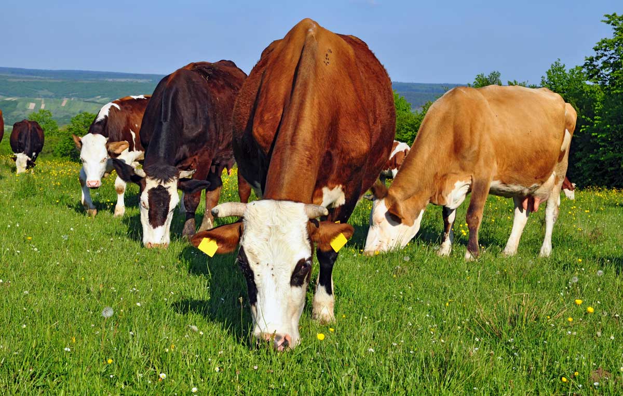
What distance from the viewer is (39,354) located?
366cm

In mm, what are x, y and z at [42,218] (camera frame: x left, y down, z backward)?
(4568, 349, -8977)

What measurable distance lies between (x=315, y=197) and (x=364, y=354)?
6.06 ft

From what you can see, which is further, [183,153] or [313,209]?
[183,153]

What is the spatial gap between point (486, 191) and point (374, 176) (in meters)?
2.21

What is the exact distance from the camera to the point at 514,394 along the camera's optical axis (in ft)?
11.4

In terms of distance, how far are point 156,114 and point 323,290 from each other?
5.47 m

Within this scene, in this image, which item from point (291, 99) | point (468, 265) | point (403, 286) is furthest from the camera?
point (468, 265)

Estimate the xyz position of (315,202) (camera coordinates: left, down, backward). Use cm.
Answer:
(-4, 5, -542)

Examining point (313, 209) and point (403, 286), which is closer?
point (313, 209)

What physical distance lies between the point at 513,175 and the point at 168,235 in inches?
222

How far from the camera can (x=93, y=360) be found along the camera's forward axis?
12.2 feet

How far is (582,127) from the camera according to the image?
3188 cm

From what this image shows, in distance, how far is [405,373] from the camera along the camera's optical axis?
12.3 feet

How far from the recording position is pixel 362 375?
3.77 meters

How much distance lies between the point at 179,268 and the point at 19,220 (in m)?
3.70

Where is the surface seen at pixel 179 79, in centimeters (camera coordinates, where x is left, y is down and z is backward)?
(239, -215, -958)

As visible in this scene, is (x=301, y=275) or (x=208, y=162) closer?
(x=301, y=275)

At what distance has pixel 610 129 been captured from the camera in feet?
93.0

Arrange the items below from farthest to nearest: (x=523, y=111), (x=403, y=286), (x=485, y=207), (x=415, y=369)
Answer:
(x=485, y=207), (x=523, y=111), (x=403, y=286), (x=415, y=369)

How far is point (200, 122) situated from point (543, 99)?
6191 millimetres

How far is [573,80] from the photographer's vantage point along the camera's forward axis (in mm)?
50625

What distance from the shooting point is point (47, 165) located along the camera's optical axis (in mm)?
22703
